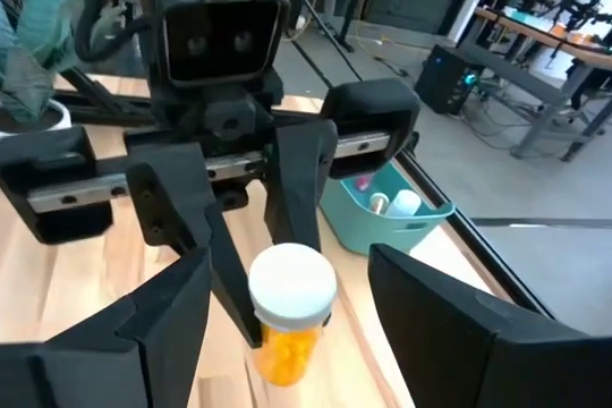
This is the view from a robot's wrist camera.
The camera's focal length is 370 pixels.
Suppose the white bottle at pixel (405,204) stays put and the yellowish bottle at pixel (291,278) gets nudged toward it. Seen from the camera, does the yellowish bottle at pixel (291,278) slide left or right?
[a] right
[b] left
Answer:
[a] right
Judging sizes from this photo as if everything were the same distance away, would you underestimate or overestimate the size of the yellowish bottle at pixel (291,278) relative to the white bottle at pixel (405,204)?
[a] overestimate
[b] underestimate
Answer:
[a] overestimate
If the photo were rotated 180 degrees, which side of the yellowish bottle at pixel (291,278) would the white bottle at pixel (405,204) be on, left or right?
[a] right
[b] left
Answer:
[b] left
